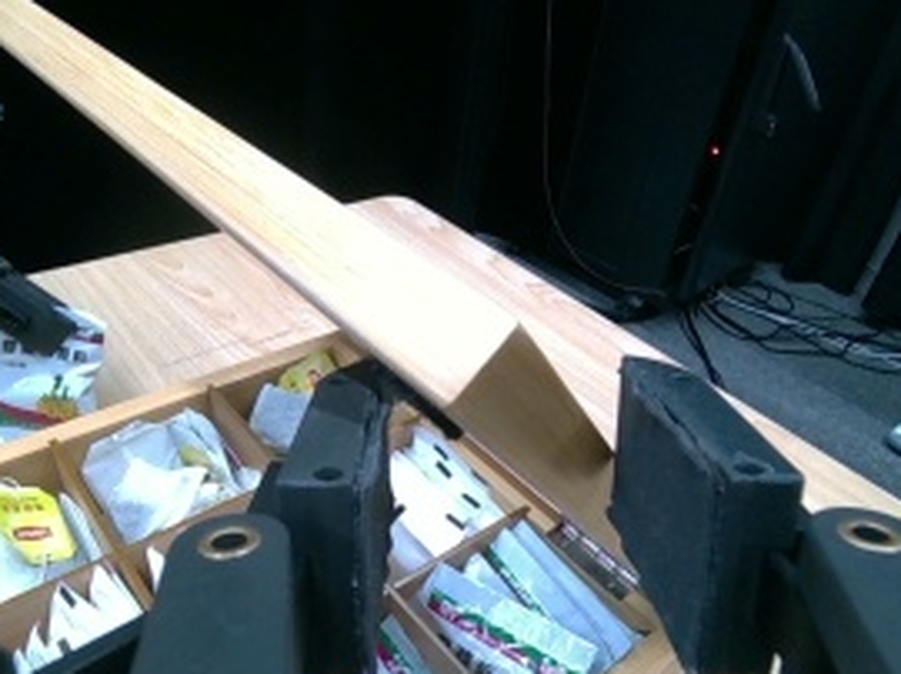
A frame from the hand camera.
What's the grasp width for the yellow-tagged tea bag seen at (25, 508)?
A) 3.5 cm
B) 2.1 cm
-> B
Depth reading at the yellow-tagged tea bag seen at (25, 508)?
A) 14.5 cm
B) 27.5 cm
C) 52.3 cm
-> B
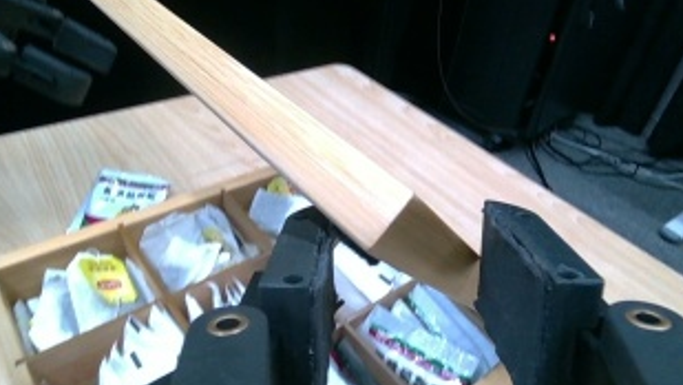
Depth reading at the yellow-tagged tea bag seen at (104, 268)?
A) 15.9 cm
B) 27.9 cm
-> B
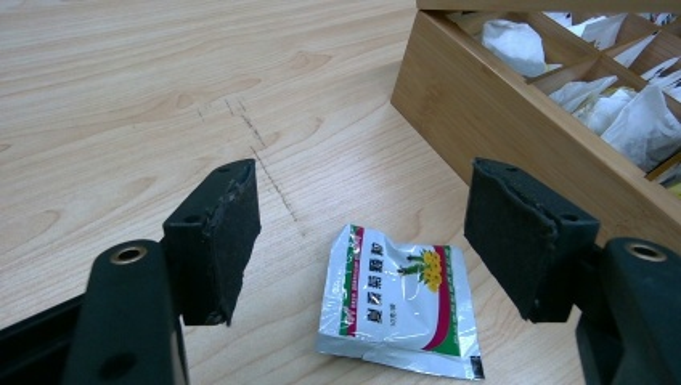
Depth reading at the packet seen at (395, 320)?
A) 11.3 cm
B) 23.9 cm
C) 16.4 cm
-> C
